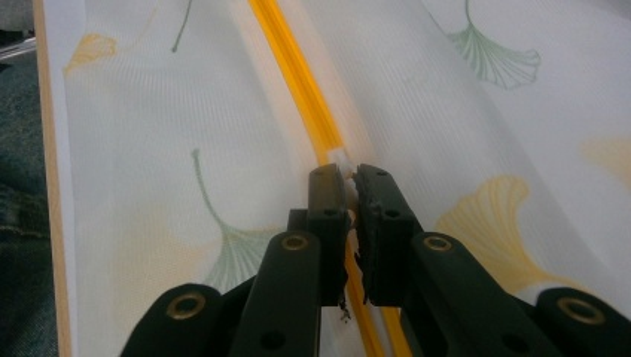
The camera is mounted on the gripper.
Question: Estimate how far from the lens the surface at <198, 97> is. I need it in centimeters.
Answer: Maybe 14.7 cm.

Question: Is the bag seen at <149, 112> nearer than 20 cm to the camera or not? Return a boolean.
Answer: true

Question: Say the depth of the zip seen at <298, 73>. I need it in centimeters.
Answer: 14.2 cm, roughly.

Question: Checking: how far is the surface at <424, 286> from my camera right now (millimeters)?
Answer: Somewhere near 61 mm.

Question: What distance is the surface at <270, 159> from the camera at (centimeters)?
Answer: The surface at <270, 159> sits about 12.4 cm away.

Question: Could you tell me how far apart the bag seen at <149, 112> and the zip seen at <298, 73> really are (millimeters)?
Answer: Looks like 69 mm.

